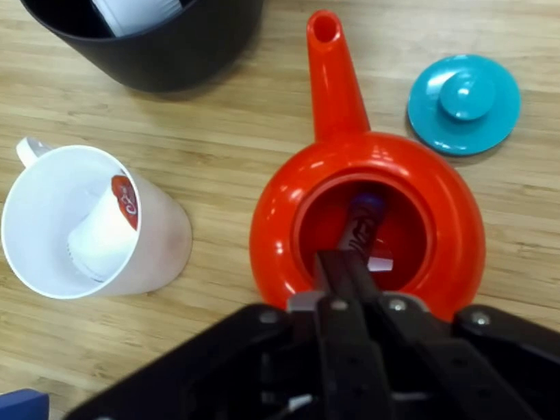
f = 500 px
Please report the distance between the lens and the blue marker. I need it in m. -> approximately 0.219 metres
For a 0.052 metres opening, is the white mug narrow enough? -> no
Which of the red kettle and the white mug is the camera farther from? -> the white mug
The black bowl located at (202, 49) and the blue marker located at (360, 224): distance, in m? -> approximately 0.128 metres
